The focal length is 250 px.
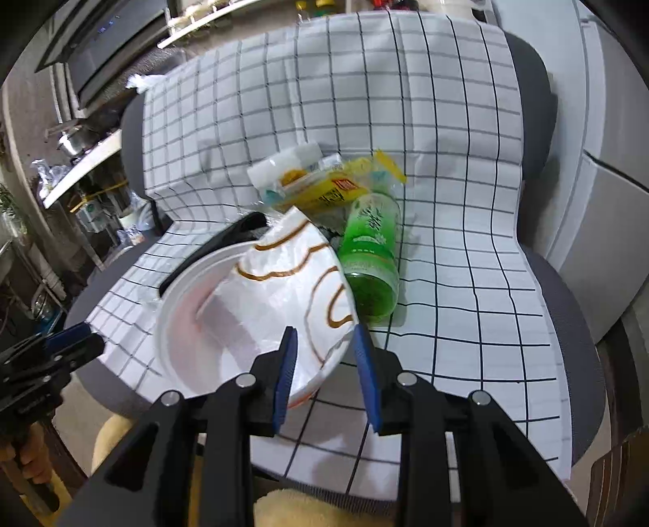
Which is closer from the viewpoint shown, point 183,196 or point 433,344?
point 433,344

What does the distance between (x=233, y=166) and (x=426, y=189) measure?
0.305m

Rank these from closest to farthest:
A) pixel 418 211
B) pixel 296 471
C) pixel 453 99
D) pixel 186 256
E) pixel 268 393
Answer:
pixel 268 393
pixel 296 471
pixel 453 99
pixel 418 211
pixel 186 256

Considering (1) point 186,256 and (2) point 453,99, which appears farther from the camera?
(1) point 186,256

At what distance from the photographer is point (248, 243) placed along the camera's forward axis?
0.690 ft

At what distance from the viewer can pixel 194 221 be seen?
19.01 inches

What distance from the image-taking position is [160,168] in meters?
0.384

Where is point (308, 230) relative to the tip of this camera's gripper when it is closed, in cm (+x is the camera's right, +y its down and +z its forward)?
(-1.3, -6.9, 5.9)

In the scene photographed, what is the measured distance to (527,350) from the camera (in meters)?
0.174

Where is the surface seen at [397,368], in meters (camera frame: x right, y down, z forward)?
(0.027, 0.035, 0.083)

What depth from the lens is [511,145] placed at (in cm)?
24.4

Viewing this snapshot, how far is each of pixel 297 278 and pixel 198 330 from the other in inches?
3.42

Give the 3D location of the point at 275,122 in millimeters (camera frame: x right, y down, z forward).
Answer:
(-71, -223, 315)

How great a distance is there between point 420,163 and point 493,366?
27.6cm

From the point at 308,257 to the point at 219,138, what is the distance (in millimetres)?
301

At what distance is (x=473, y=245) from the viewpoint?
31.0 cm

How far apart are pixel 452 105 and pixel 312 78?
197 mm

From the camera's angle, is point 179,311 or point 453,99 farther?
point 453,99

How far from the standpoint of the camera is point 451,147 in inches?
11.10

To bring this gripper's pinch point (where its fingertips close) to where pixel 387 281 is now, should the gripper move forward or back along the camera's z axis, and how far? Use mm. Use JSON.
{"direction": "forward", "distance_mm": 71}

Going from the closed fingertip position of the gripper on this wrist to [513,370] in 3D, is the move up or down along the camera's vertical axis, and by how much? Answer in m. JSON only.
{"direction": "down", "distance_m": 0.052}

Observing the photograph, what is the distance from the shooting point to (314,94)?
0.283 m

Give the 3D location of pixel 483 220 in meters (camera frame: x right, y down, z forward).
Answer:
(0.244, -0.081, 0.319)

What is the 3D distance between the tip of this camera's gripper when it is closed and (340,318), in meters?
0.020

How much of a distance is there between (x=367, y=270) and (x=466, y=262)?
17.2 centimetres

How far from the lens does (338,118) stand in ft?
0.987

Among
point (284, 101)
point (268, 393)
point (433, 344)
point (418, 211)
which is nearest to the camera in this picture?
point (268, 393)
